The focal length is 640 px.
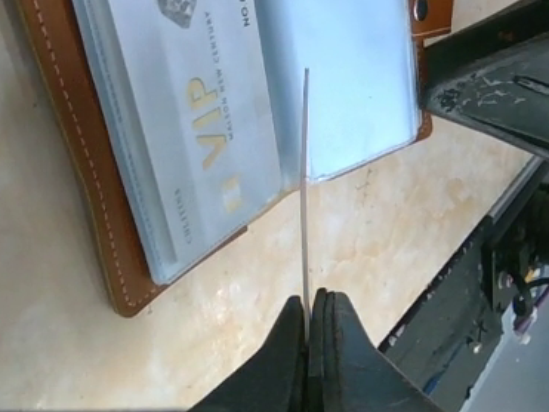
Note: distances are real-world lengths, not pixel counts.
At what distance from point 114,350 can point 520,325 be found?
0.437 meters

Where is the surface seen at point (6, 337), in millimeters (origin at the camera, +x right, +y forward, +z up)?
(-65, 160, -32)

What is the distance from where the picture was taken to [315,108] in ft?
0.722

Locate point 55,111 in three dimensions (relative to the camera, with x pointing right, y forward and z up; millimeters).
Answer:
(-53, 162, 23)

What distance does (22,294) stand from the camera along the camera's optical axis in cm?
16.2

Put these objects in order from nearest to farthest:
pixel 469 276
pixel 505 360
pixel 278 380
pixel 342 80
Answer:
pixel 278 380
pixel 342 80
pixel 469 276
pixel 505 360

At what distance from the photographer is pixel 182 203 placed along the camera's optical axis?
18.7cm

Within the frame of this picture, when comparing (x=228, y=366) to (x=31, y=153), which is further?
(x=228, y=366)

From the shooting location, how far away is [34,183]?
16.0 cm

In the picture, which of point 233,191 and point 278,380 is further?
point 233,191

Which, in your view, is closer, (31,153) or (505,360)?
(31,153)

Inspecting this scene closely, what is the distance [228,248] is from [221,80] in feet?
0.197

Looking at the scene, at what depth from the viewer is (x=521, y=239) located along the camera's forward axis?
0.472m

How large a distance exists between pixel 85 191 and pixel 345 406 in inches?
4.35

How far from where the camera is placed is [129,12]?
161 millimetres

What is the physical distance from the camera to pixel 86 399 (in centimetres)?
18.3

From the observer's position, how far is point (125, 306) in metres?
0.182

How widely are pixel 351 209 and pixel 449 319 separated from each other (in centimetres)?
15.9

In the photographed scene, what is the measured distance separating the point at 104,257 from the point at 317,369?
9.2cm

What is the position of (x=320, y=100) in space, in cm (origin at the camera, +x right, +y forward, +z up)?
(1.6, 22.0, 3.6)

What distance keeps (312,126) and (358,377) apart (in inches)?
5.45

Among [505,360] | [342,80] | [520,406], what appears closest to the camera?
[342,80]

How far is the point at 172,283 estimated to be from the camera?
195 millimetres
